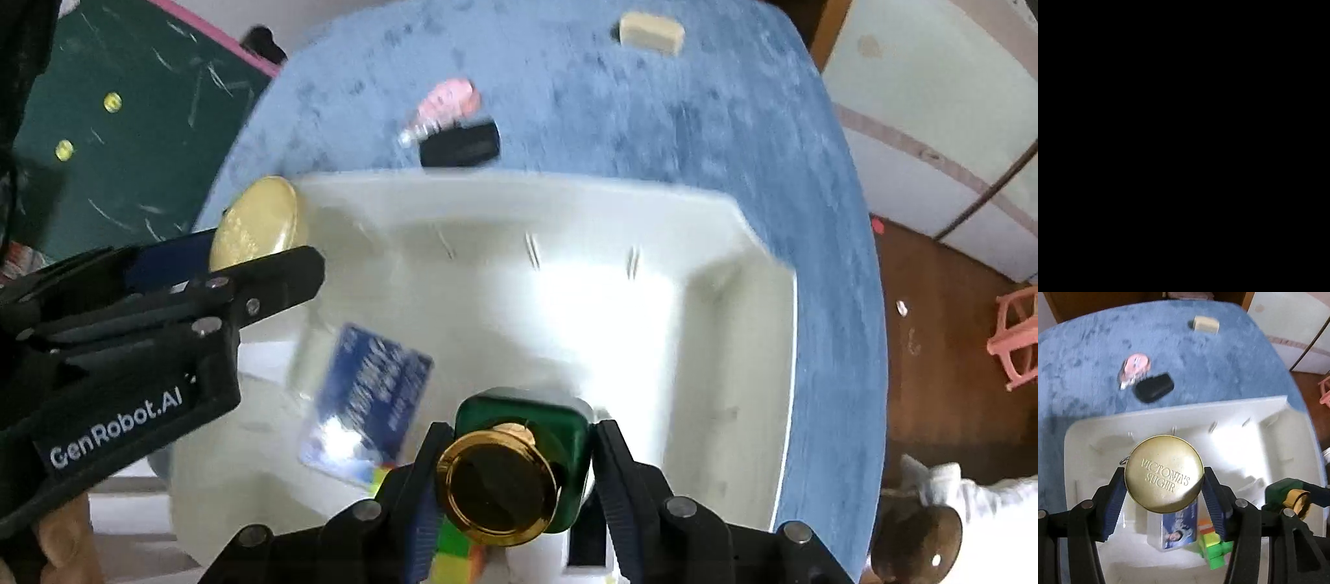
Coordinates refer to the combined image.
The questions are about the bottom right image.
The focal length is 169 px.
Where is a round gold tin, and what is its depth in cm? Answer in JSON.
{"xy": [1164, 473], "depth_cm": 10.1}
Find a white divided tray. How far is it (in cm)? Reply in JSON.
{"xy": [1276, 420], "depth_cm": 22.6}
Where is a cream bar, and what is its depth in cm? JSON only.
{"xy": [1205, 323], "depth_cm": 31.2}
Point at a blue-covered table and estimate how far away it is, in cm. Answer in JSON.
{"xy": [1067, 354], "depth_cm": 31.2}
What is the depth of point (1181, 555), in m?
0.189
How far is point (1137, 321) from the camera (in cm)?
34.3
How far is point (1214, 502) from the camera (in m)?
0.080
